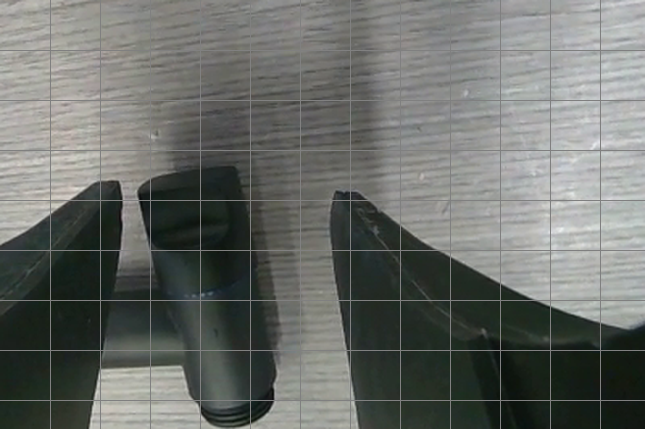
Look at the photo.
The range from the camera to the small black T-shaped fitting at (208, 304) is 6 inches.
